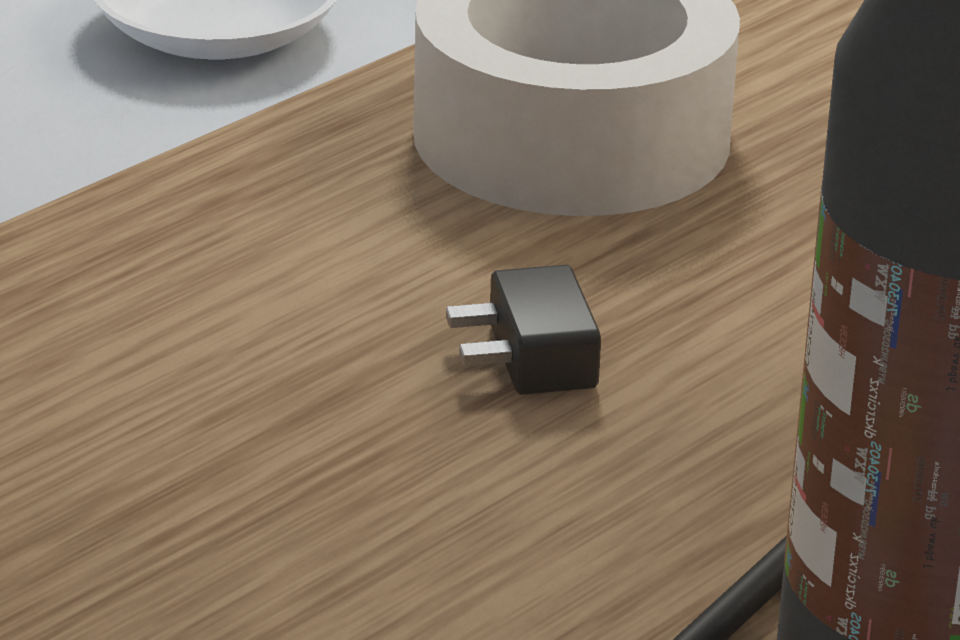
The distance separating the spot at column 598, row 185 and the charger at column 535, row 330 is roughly 4 inches.
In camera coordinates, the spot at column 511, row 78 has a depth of 39 inches.
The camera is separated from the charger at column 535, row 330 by 35 inches.
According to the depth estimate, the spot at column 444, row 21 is 40 inches from the camera.
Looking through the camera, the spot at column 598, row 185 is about 39 inches away.
